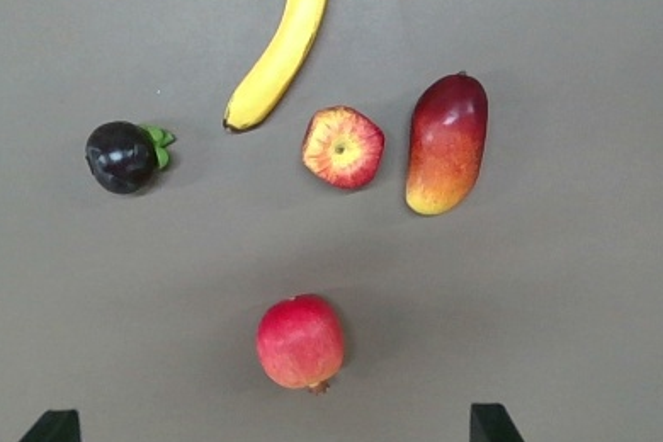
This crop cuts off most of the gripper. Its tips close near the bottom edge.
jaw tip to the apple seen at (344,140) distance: 38.7 centimeters
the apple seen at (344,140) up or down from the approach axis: up
